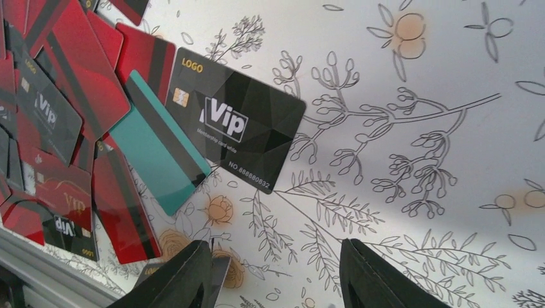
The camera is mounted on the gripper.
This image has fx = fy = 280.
[request] Which direction in the picture, right or left, would the thin credit card seen at x=148, y=136 travel if it were pushed directly away from the gripper?
A. right
B. left
[reply] B
[request] Shifting the black VIP card seen at x=237, y=117 which way, left or right in the camera view, would widen the horizontal gap between it and the red VIP card seen at x=148, y=52?
A. right
B. left
[reply] A
[request] If the camera image were flipped horizontally, on which side of the red VIP card seen at x=148, y=52 would the black VIP card seen at x=237, y=117 appear, right or left?
A. left
B. right
[reply] A
